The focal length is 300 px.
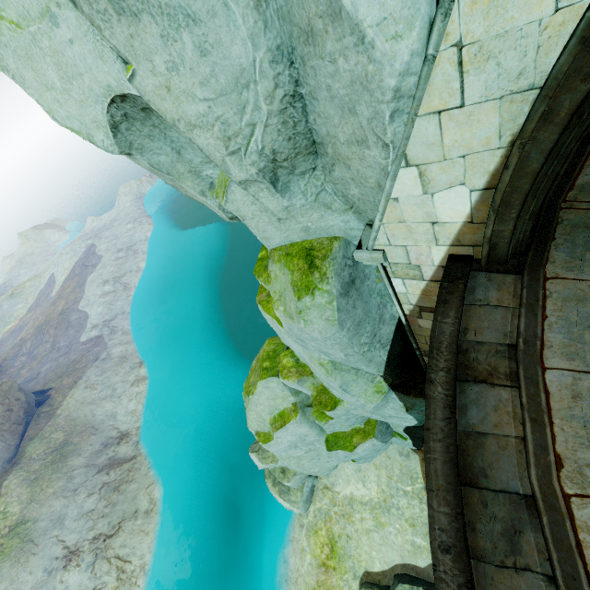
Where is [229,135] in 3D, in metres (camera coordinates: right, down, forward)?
(-0.74, -1.78, 3.31)

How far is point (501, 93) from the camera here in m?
2.07

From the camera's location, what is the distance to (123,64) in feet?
10.1

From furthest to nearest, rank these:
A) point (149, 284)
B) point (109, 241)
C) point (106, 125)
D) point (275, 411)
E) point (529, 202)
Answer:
1. point (109, 241)
2. point (149, 284)
3. point (275, 411)
4. point (106, 125)
5. point (529, 202)

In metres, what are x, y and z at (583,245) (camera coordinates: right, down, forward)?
(3.01, -0.51, 3.08)

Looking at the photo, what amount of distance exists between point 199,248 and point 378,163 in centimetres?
4195

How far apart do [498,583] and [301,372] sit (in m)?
6.84

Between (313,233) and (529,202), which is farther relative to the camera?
(313,233)

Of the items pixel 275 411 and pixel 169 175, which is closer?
pixel 169 175

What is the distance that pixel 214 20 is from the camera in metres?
2.38

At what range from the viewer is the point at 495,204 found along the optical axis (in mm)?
2715

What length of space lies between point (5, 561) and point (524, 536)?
1161 inches

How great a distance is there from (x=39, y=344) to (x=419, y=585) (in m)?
46.8

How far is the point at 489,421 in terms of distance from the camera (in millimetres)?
2670

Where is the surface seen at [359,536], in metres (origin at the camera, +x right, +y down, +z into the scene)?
(2.99, 11.08, 13.55)

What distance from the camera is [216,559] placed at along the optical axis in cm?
2011

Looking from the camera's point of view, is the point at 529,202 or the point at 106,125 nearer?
the point at 529,202

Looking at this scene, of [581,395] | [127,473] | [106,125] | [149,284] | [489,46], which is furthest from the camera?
[149,284]

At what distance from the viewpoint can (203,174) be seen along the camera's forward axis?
191 inches

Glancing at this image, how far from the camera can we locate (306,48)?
8.10 ft

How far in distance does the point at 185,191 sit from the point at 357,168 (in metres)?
3.24

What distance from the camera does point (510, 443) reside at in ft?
8.27

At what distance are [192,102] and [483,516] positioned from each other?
15.0 feet
